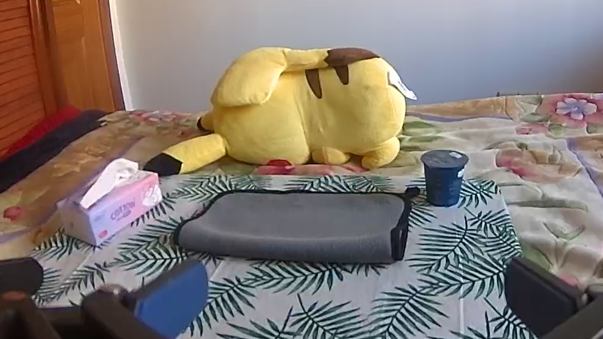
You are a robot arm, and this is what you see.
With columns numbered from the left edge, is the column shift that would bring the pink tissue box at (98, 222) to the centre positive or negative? positive
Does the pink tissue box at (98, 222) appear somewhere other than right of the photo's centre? yes
